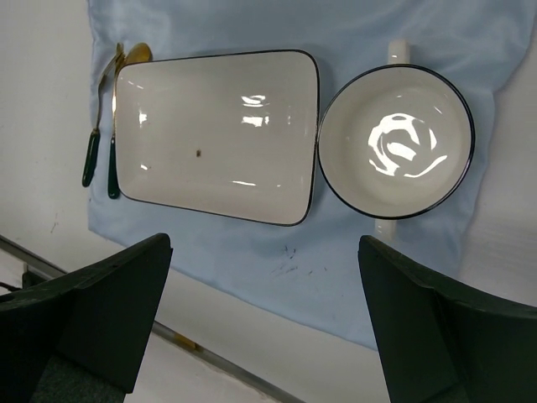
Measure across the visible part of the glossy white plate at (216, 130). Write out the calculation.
True size ≈ 15.2 cm
Edges: (216, 56), (216, 213)
Size in the image = 213 - 56 = 157 px
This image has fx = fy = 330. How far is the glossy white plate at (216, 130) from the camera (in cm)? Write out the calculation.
Distance from the camera = focal length · true size / size in the image = 330 · 15.2 / 157 = 31.9 cm
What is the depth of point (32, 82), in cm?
50.0
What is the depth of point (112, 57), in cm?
40.8
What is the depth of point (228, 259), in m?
0.360
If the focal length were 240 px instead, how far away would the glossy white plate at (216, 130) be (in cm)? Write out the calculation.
Distance from the camera = focal length · true size / size in the image = 240 · 15.2 / 157 = 23.2 cm
